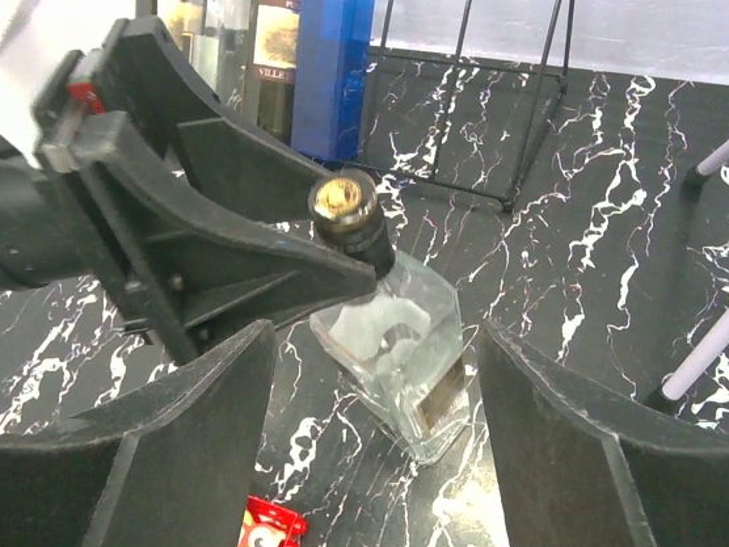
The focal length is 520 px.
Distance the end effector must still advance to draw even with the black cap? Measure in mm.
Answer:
64 millimetres in the pointing direction.
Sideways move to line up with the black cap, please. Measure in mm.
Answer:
Looks like 12 millimetres to the left.
